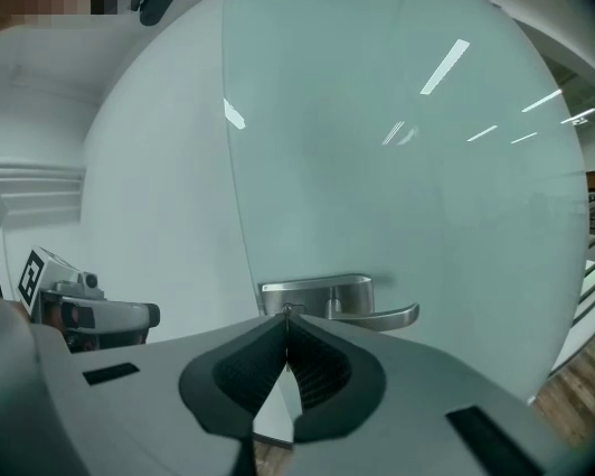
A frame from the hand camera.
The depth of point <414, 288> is 272mm.
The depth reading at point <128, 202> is 343mm.
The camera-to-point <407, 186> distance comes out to 261mm.
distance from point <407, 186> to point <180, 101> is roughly 621mm
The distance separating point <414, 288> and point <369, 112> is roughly 331mm.
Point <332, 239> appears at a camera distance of 298mm.
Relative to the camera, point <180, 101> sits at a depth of 339mm.
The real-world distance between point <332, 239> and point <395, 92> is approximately 312mm.
